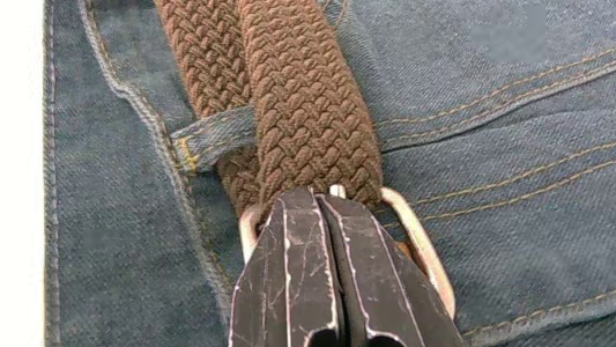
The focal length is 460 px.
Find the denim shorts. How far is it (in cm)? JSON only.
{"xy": [490, 10], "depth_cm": 17.9}
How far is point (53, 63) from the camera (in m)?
0.157
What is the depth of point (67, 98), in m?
0.148
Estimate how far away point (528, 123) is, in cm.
13.5
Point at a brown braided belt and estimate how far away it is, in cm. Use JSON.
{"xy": [249, 32], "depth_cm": 12.7}
